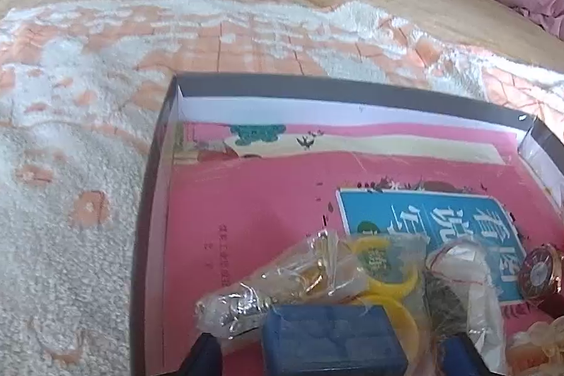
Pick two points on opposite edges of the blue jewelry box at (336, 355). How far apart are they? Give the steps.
True size ≈ 4.4 cm
Edge pixels: (263, 362), (403, 350)
Apparent size = √((403 − 263)² + (362 − 350)²) = 141 px
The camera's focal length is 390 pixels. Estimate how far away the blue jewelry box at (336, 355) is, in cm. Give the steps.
Distance = focal length × true size ÷ apparent size = 390 × 4.4 ÷ 141 = 12.2 cm
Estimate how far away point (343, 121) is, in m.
0.272
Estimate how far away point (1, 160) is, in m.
0.186
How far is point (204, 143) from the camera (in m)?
0.233
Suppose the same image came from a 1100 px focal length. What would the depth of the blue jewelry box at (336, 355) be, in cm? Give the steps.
Distance = focal length × true size ÷ apparent size = 1100 × 4.4 ÷ 141 = 34.3 cm
